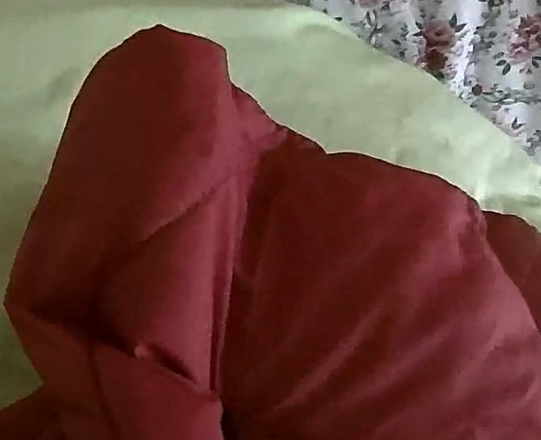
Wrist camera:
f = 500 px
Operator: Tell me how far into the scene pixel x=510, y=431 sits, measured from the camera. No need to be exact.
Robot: 12 cm
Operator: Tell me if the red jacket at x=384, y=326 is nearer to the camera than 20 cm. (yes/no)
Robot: yes
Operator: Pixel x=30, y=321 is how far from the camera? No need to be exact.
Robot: 8 cm
